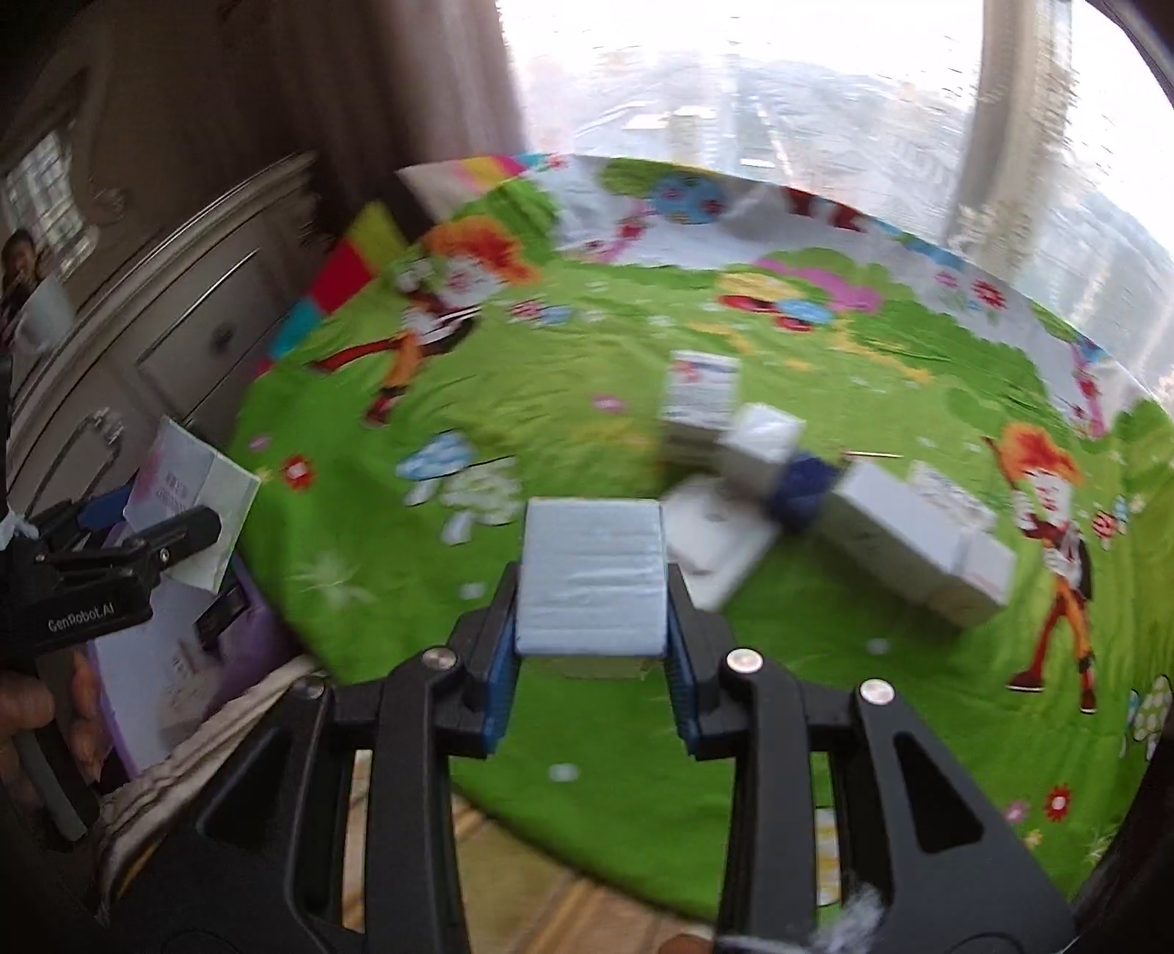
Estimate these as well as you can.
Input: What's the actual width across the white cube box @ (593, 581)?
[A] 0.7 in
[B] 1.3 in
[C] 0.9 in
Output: B
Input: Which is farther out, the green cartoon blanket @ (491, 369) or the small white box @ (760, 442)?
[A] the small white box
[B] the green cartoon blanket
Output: B
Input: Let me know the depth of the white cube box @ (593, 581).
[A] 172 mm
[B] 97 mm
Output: B
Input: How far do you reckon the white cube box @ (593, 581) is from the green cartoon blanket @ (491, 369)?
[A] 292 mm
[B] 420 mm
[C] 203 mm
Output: A
